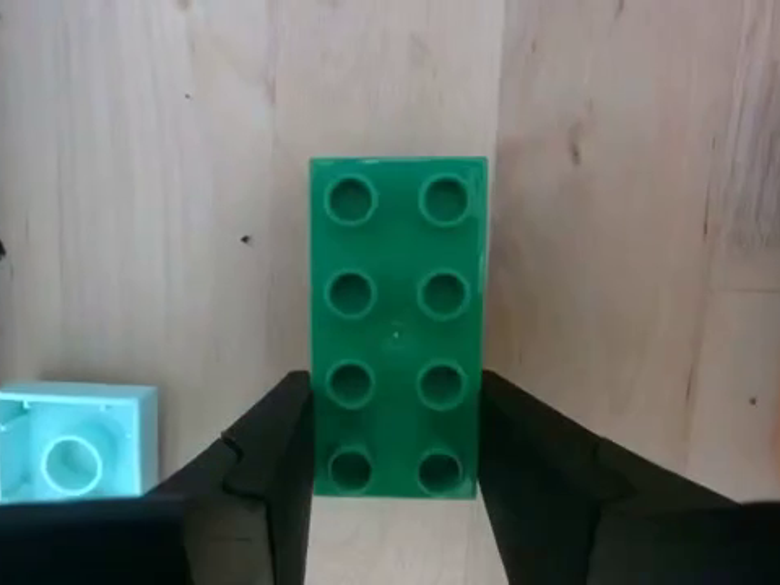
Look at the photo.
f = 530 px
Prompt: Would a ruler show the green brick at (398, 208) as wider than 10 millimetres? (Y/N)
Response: Y

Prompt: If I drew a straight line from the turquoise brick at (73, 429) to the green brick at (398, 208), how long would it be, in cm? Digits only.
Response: 7.8

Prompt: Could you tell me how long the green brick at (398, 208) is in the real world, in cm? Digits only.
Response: 6.0

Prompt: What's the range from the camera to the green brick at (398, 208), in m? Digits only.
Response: 0.091

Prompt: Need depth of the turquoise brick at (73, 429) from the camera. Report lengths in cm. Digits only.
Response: 10.6

